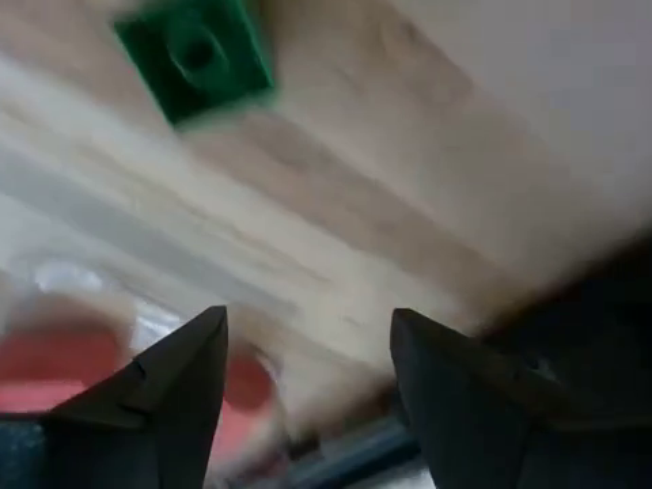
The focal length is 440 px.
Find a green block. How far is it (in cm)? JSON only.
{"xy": [194, 50], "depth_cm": 10.7}
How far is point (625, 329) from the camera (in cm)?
16.1
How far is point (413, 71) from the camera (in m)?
0.131
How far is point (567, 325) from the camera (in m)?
0.182
